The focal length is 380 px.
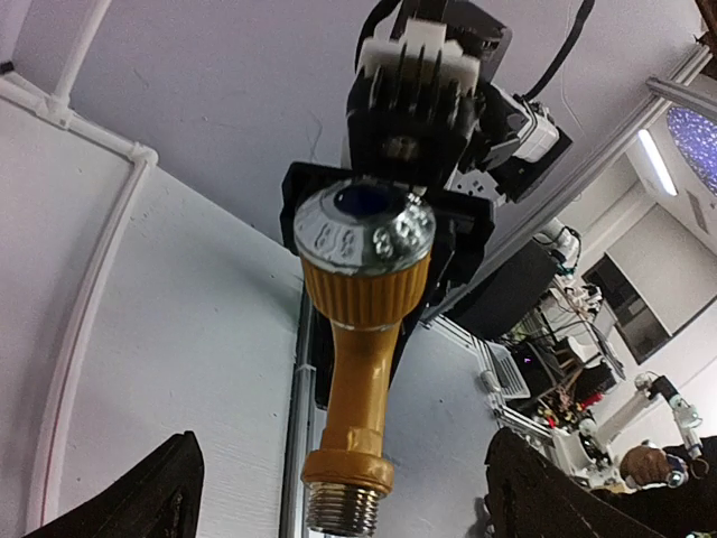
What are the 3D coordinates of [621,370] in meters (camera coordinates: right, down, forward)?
(1.826, 0.726, 2.041)

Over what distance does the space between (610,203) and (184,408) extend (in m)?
5.90

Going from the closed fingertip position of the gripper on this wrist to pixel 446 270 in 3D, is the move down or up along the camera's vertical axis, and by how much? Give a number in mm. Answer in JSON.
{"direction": "up", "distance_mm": 48}

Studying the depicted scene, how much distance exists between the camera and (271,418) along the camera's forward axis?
435 mm

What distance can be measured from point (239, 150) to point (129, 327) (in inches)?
14.92

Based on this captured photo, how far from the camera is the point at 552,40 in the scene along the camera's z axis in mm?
518

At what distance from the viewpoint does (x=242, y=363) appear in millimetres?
466

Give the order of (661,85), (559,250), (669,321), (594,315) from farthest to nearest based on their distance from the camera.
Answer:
(669,321) → (594,315) → (559,250) → (661,85)

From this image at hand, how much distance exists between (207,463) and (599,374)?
4.31 metres

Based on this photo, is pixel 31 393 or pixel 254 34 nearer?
pixel 31 393

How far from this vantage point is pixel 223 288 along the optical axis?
1.746 ft

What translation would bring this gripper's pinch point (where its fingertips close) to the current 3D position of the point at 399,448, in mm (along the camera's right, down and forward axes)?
(77, 233, 439)

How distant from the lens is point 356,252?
4.03 inches

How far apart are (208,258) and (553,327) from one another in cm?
342.8

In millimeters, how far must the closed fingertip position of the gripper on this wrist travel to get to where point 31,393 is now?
342

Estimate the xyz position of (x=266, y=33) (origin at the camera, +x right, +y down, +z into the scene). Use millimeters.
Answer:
(-132, -365, 525)

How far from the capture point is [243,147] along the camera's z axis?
25.05 inches

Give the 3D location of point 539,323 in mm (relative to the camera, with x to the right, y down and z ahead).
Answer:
(1853, 596, 3371)

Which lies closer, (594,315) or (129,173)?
(129,173)

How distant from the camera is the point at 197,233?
1.871 ft

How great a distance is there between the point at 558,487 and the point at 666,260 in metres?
6.00

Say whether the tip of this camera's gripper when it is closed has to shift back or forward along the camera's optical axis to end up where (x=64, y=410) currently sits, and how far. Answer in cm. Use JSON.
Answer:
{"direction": "forward", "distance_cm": 17.5}

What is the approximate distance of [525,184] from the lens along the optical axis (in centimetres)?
45.6

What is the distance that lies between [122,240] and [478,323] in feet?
4.45

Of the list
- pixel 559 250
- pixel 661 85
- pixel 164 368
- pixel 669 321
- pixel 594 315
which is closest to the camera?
pixel 164 368

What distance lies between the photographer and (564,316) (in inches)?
114.12

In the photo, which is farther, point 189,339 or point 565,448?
point 565,448
